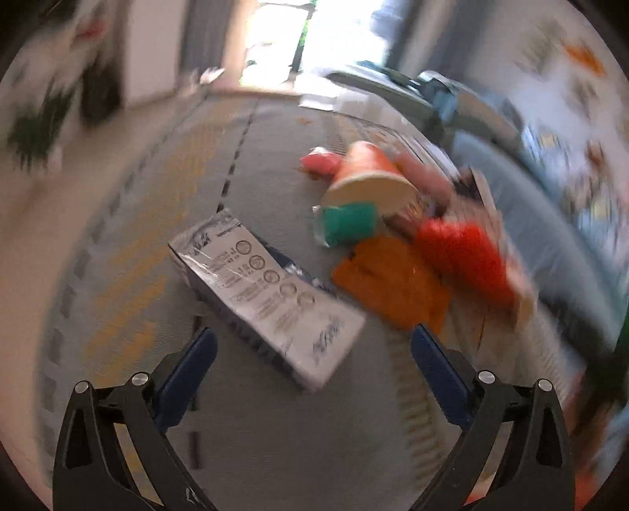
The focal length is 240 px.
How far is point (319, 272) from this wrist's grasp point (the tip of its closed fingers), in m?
0.085

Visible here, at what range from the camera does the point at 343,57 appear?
184.9cm

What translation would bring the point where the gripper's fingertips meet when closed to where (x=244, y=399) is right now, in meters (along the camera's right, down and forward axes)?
(-0.045, 0.055, 0.002)

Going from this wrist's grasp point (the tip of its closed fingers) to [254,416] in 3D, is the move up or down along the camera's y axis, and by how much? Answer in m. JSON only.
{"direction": "down", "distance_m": 0.064}

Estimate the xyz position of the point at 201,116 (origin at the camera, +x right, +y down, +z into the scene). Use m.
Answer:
(-0.219, -0.278, 0.369)

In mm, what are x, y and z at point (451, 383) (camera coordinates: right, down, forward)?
(48, 43, 67)

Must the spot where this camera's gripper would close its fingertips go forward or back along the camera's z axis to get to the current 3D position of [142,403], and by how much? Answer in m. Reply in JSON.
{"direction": "back", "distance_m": 0.082}

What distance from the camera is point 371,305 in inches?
7.94

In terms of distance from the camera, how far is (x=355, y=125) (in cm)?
50.1

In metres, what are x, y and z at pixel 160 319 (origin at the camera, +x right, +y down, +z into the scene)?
(-0.113, 0.044, 0.148)

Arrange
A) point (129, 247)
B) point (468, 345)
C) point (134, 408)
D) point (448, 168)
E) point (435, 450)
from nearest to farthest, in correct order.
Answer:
point (134, 408) < point (435, 450) < point (129, 247) < point (468, 345) < point (448, 168)

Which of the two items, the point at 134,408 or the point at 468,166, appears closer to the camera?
the point at 134,408

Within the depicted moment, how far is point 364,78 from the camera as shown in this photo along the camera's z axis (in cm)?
101.5

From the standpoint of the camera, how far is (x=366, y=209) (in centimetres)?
22.7

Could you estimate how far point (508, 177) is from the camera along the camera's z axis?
0.772 metres

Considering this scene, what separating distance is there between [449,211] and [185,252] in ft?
1.043

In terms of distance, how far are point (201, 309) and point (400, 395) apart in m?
0.164

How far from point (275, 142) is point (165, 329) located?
31.2 centimetres

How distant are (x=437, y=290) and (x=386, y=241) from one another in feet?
0.240

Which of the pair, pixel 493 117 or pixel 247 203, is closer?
pixel 247 203

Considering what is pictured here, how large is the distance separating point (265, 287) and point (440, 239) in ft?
0.538

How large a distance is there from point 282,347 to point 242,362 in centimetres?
4.9

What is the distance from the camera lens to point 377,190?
0.232 m

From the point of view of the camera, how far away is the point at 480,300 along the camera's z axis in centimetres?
24.6

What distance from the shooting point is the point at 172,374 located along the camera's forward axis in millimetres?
68

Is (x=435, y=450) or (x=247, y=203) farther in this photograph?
(x=247, y=203)

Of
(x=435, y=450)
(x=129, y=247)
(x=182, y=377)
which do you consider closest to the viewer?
(x=182, y=377)
